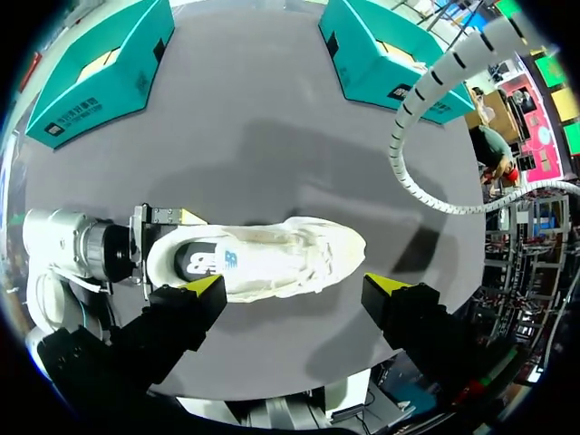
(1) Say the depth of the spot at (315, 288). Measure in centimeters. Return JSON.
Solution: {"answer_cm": 22.4}
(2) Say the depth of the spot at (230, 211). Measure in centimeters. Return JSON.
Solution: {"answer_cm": 27.7}
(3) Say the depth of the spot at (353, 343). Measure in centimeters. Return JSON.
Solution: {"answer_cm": 30.9}
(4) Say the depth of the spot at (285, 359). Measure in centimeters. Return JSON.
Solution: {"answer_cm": 27.6}
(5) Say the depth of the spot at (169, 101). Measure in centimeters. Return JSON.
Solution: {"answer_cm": 25.7}
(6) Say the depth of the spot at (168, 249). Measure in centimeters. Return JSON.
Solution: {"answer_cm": 17.9}
